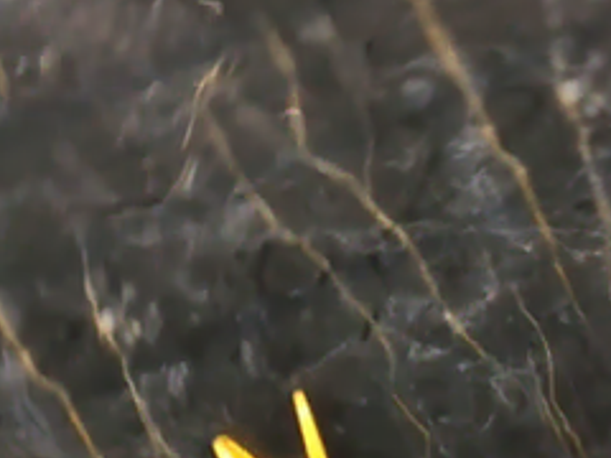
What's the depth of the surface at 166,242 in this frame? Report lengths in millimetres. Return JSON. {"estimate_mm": 317}
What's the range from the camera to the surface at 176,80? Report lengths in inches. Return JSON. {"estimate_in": 11.9}
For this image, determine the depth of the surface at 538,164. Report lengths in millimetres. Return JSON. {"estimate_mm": 325}
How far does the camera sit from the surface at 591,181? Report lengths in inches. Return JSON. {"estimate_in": 13.0}
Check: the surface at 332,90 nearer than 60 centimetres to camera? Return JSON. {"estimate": true}
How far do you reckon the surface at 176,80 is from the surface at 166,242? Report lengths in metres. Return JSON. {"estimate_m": 0.046}
